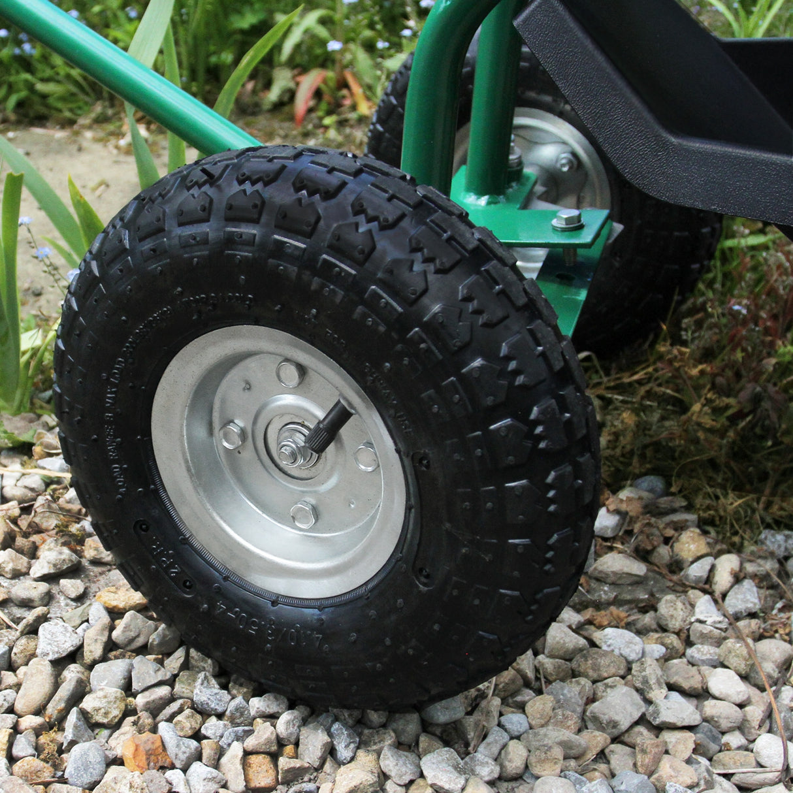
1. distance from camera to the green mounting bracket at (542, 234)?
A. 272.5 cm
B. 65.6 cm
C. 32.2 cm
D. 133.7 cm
B
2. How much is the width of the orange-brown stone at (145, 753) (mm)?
18 mm
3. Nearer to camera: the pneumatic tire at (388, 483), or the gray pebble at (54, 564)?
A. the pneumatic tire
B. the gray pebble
A
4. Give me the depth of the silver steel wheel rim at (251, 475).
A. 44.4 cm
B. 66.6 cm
B
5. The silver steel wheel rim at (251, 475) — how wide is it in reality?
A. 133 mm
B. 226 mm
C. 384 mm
A
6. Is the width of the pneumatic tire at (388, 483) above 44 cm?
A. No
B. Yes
A
